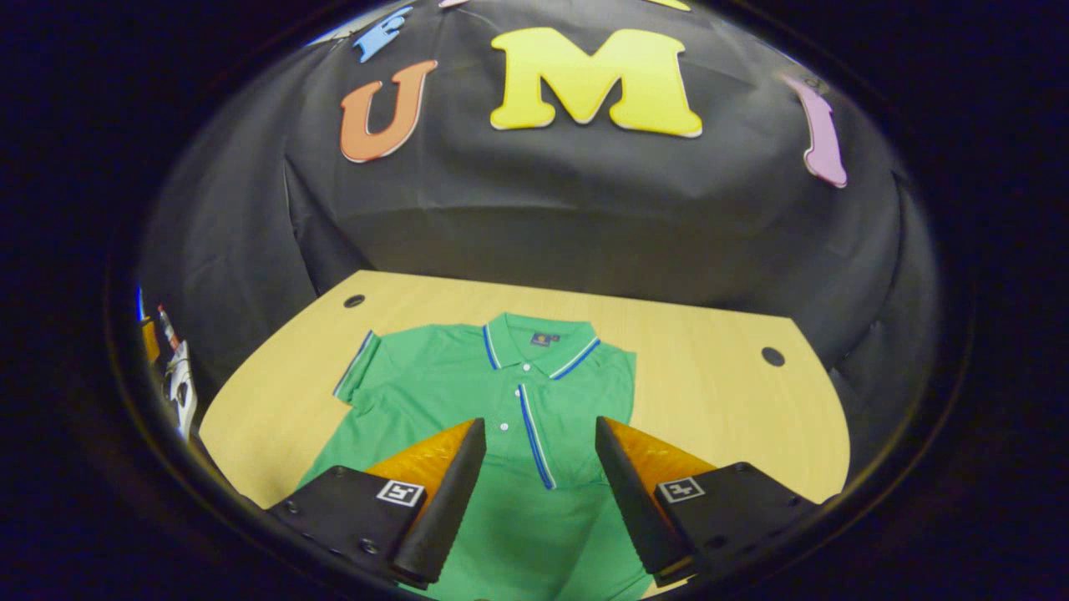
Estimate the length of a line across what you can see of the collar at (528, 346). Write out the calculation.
True size ≈ 15.7 cm
Edge pixels: (484, 341), (589, 353)
Size in the image = sqrt((589 - 484)^2 + (353 - 341)^2) = 106 px
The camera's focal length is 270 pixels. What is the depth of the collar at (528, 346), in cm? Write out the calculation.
Depth = focal length * true size / size in the image = 270 * 15.7 / 106 = 40.0 cm
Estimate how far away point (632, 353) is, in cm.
37.6
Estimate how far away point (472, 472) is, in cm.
10.4
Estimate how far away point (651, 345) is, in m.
0.394
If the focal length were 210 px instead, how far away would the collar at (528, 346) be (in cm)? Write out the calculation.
Depth = focal length * true size / size in the image = 210 * 15.7 / 106 = 31.1 cm
